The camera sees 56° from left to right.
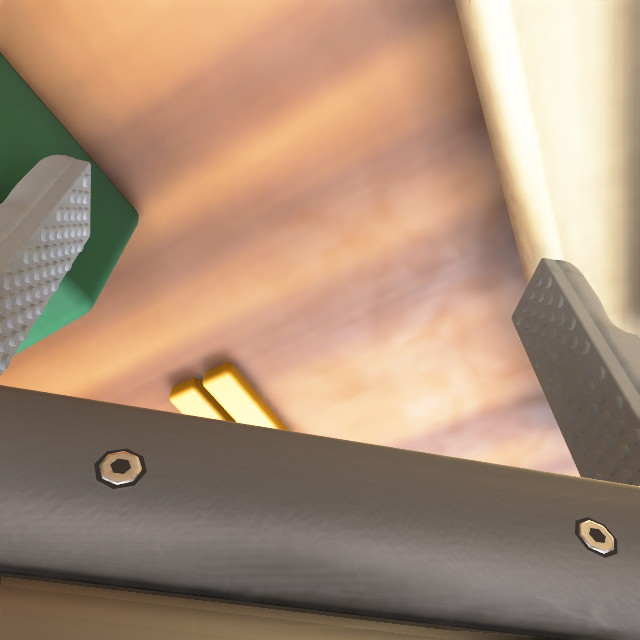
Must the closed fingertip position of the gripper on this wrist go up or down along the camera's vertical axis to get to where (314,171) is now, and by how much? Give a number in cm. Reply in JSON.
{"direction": "up", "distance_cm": 2.7}

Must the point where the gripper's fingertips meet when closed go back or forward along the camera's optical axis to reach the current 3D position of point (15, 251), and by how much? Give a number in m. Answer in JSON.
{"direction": "back", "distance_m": 0.047}

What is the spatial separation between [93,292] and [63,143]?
4.9 cm

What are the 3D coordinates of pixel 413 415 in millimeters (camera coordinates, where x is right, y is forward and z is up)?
(39, 249, -39)

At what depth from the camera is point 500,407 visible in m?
0.246

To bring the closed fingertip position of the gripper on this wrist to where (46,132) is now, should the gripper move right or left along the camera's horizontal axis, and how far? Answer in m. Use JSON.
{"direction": "left", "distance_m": 0.075}

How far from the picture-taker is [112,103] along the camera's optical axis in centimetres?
17.6

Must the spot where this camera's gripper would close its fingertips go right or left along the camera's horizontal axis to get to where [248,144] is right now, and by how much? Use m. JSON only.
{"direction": "left", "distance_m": 0.021}

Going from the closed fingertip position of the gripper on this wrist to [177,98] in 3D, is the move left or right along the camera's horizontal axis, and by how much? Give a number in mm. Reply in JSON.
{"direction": "left", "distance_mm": 41}

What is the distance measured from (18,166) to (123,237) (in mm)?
36

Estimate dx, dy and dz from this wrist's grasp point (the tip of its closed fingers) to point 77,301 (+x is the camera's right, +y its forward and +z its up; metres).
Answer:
(-0.060, -0.001, -0.014)

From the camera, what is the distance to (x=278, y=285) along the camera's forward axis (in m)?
0.212

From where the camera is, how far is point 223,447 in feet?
0.208

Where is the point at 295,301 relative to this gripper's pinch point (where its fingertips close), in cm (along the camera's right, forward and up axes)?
(-0.9, 6.5, -1.2)

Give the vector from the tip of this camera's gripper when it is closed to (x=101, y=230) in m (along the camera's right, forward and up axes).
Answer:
(-0.061, 0.019, 0.007)

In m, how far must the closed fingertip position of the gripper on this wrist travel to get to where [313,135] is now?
0.047

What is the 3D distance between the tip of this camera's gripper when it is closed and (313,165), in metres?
0.045

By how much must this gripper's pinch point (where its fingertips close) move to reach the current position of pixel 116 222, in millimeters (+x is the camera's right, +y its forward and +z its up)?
(-60, 27, 10)

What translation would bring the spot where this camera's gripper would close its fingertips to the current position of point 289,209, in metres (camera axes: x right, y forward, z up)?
(-0.010, 0.043, 0.017)
